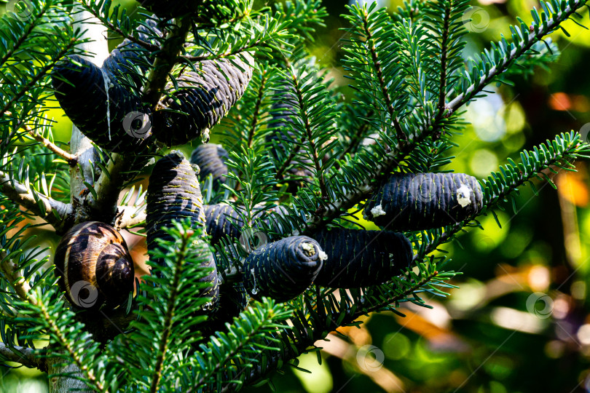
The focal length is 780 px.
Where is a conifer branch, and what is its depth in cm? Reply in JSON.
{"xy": [328, 326], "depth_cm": 31.6}
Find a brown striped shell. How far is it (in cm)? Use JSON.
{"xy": [94, 266], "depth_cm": 30.4}
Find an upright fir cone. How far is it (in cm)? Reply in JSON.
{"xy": [176, 206], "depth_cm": 29.7}
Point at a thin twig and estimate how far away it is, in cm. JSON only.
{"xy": [53, 147], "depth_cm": 35.1}
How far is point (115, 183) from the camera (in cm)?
32.2
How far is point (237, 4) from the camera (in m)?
0.282
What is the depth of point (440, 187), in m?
0.293
